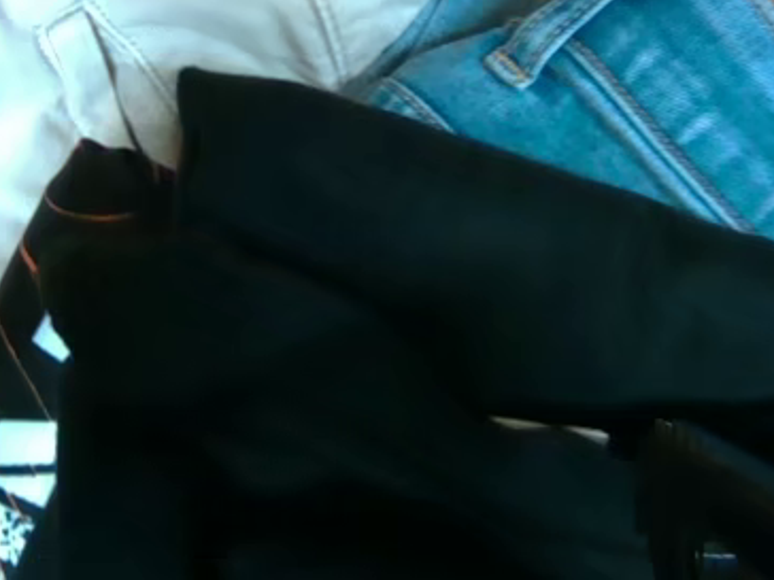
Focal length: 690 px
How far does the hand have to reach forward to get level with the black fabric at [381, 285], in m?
Approximately 0.044 meters
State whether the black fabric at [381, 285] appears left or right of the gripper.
Right
